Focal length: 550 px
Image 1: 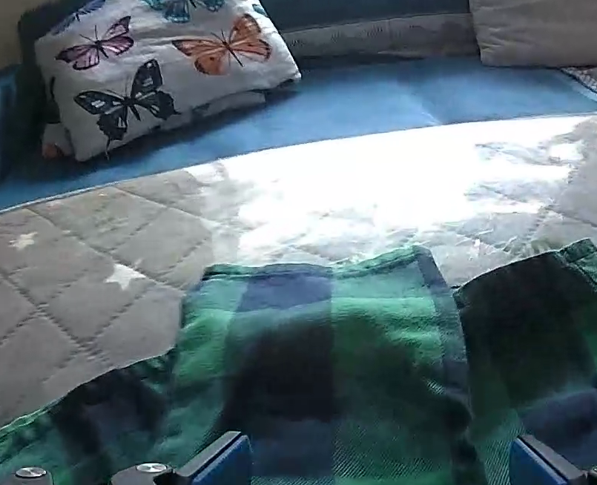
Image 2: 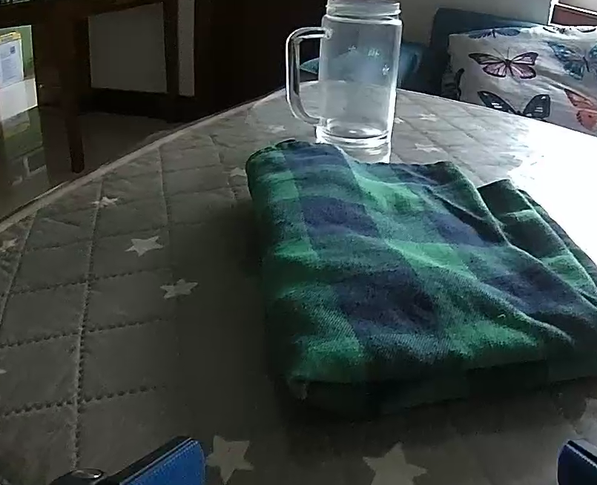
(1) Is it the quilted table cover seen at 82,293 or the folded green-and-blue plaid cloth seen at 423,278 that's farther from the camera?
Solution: The quilted table cover
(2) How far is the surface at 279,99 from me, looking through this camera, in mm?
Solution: 720 mm
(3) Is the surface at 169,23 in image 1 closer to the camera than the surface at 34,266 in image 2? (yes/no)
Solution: No
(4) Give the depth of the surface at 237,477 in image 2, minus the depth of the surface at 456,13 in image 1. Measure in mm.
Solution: -1419 mm
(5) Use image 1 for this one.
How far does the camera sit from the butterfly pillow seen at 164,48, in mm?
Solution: 1349 mm
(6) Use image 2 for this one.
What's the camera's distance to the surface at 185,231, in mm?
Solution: 395 mm
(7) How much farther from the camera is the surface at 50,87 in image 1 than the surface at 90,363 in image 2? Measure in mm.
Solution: 1111 mm
